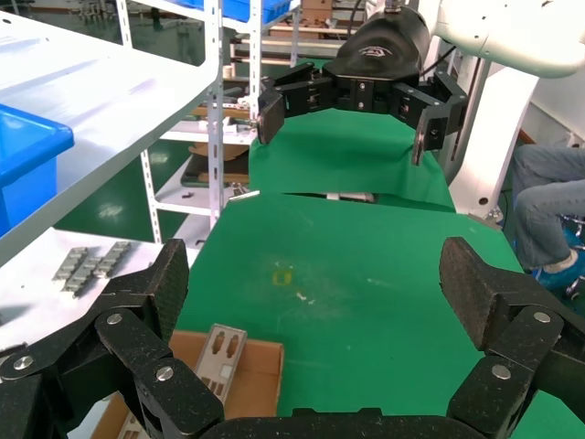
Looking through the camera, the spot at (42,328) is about 720mm away.
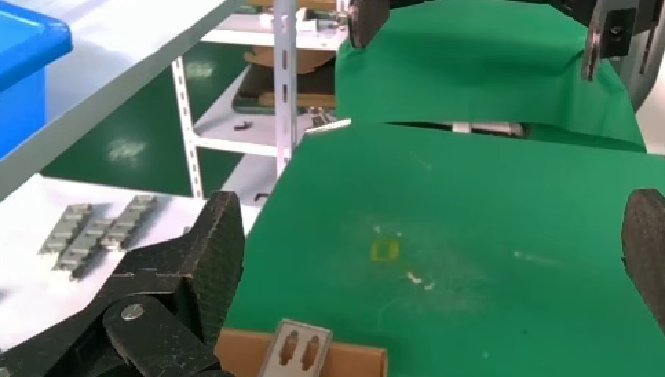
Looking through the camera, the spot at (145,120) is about 2483mm away.
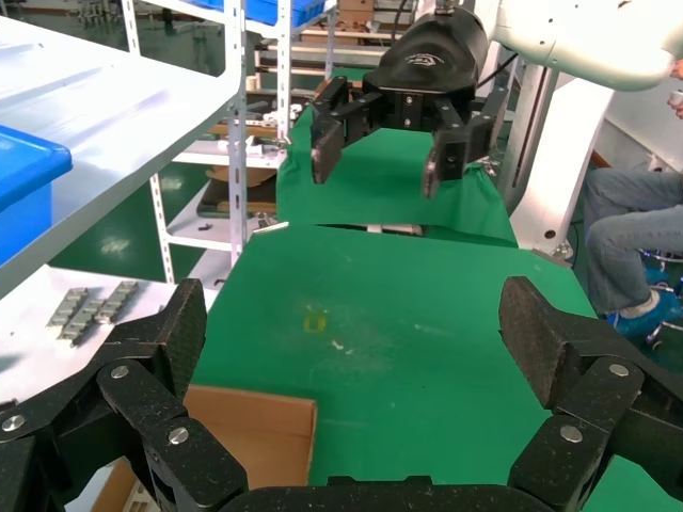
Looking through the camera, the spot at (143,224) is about 2353mm away.
